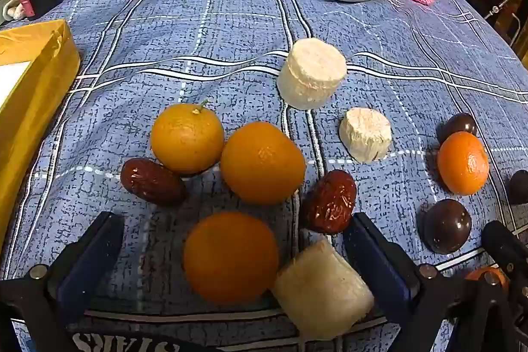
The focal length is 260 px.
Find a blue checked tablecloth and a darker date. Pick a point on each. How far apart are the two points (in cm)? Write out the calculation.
Blue checked tablecloth: pixel (226, 20), depth ≈ 20.2 cm
Darker date: pixel (152, 181), depth ≈ 10.6 cm
Gap in the image plane ≈ 11.8 cm
Depth gap = 20.2 - 10.6 = 9.6 cm
Straight-line distance = √(gap in the image plane² + depth gap²) = √(11.8² + 9.6²) = 15.2 cm
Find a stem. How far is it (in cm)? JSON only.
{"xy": [200, 108], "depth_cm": 11.7}
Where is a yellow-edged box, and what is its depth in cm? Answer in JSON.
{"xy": [7, 123], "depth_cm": 10.3}
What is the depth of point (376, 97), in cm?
15.6
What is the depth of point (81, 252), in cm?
7.2
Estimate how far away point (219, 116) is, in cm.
14.2
